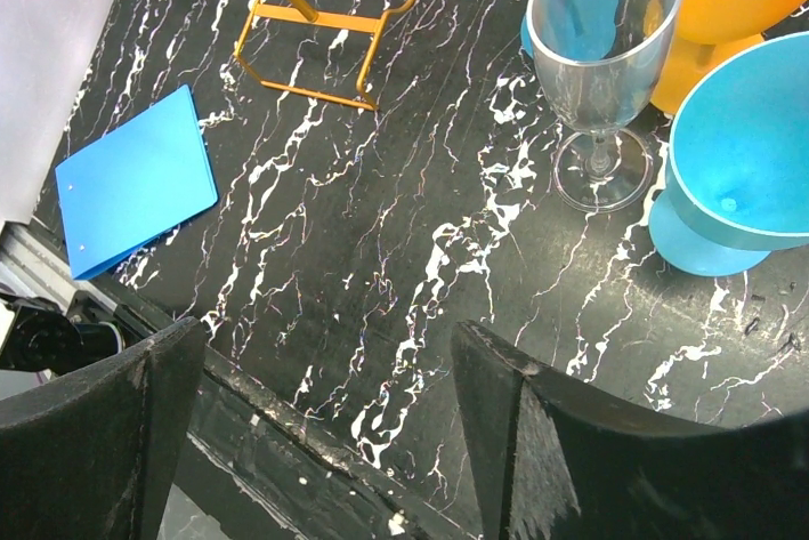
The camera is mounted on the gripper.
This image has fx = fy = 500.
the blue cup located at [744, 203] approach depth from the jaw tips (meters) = 0.126
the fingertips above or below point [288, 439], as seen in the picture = above
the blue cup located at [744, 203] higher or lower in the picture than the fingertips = higher
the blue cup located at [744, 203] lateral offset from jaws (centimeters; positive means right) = +23.7
